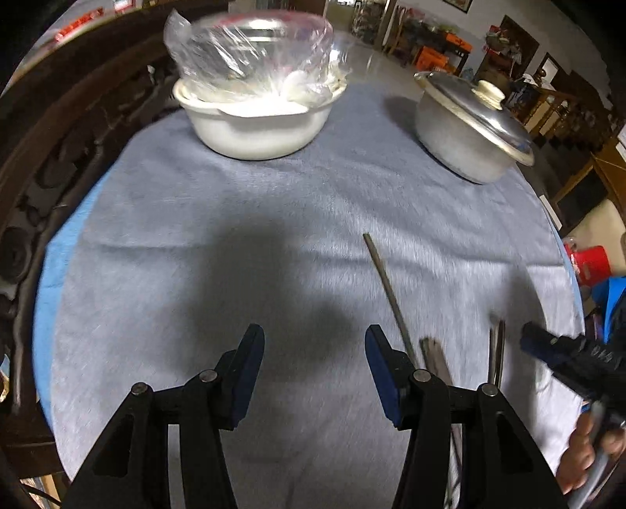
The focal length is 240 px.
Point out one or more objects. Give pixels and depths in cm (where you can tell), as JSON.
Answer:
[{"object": "lidded metal pot", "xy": [470, 125], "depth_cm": 20.3}, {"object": "dark carved wooden rail", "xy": [35, 157]}]

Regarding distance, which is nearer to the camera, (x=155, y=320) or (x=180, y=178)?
(x=155, y=320)

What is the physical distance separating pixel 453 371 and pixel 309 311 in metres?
0.142

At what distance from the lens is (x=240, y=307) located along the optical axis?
0.571 feet

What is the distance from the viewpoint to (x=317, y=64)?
0.504 feet

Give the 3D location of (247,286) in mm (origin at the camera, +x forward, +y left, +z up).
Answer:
(182, 51, -14)

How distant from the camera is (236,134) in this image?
190 millimetres

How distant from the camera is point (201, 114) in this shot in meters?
0.170

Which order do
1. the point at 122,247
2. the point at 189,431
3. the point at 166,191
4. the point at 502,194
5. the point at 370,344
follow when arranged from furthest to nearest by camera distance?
the point at 502,194 → the point at 166,191 → the point at 122,247 → the point at 370,344 → the point at 189,431

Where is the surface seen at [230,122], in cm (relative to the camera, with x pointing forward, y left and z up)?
(17.4, 7.2, 12.9)

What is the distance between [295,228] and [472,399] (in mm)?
182

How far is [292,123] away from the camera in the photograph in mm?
190

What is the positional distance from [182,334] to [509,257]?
37.8 cm

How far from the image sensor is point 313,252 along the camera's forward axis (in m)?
0.201

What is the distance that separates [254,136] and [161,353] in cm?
20.2

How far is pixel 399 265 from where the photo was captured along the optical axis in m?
0.209

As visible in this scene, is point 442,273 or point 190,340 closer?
point 190,340

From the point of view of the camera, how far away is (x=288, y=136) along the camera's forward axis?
21.0cm
